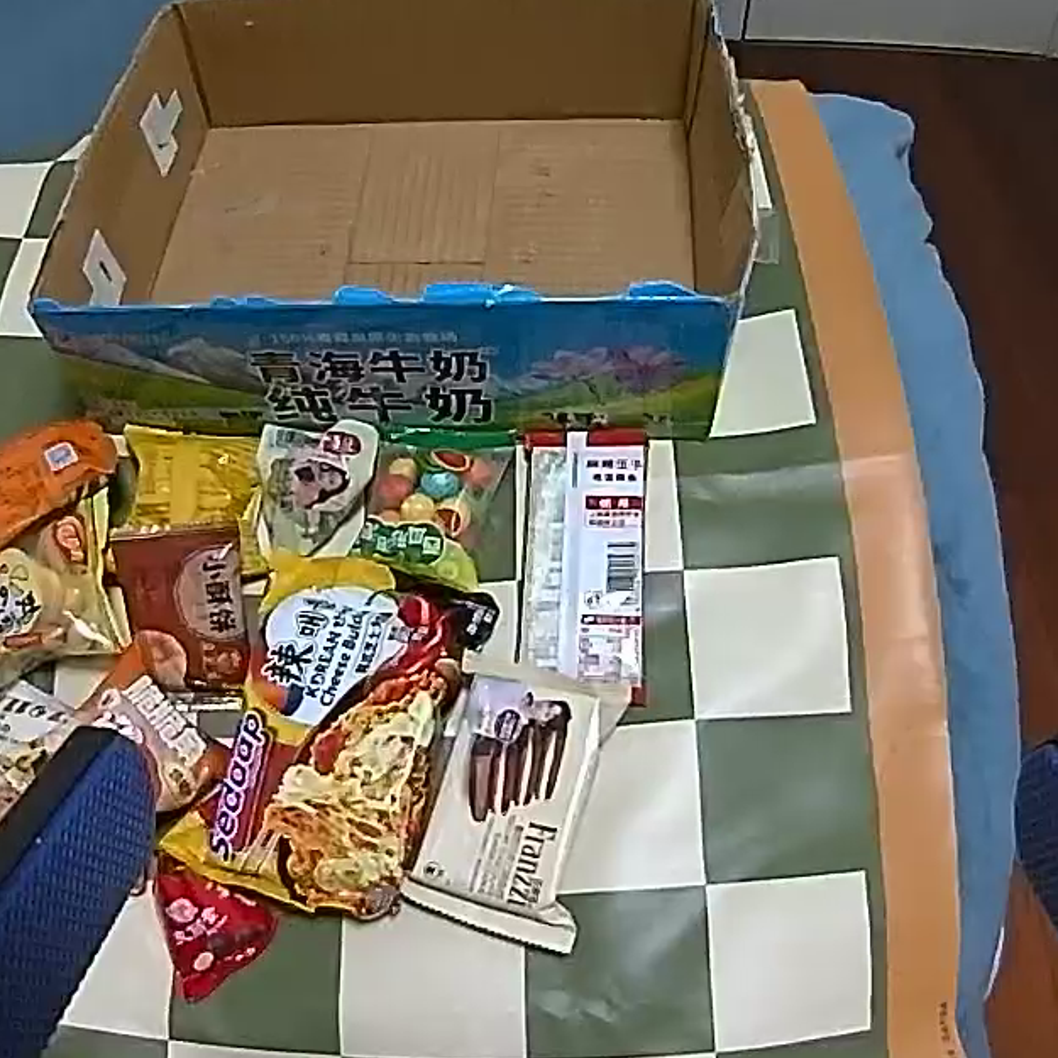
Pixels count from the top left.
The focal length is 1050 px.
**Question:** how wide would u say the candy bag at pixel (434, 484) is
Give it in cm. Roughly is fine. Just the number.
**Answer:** 6

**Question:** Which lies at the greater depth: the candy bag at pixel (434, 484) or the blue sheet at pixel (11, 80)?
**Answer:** blue sheet

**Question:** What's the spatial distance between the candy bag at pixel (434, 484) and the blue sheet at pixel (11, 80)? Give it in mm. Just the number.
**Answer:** 1118

